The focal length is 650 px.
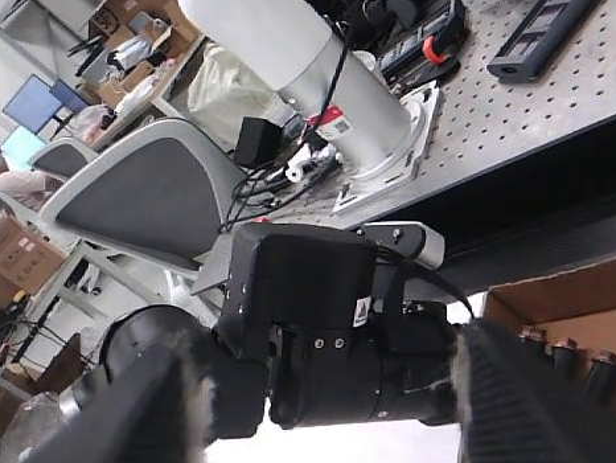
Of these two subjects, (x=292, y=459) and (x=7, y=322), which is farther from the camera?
(x=7, y=322)

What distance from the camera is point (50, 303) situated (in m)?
2.56

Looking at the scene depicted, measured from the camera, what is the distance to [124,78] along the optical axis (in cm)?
334.7

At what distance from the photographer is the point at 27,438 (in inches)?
104.84

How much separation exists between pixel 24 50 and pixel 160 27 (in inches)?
48.79

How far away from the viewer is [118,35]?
126.22 inches

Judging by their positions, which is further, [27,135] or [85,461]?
[27,135]

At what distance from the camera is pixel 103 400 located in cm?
9.9

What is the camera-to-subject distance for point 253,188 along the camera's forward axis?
1.01 metres

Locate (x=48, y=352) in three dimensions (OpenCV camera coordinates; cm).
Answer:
(-117.1, 54.2, 300.5)

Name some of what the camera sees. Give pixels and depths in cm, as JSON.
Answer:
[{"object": "box", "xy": [606, 289], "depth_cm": 46.3}]

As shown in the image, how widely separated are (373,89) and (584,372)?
39.2 cm

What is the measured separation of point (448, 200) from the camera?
0.63 metres

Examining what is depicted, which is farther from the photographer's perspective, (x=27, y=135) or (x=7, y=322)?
(x=27, y=135)

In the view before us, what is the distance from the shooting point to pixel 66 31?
12.532 ft

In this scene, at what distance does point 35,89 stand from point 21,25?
1.213 ft

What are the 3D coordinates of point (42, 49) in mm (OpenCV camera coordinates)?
(-1580, -1086, 3864)

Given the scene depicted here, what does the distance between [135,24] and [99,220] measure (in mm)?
1974
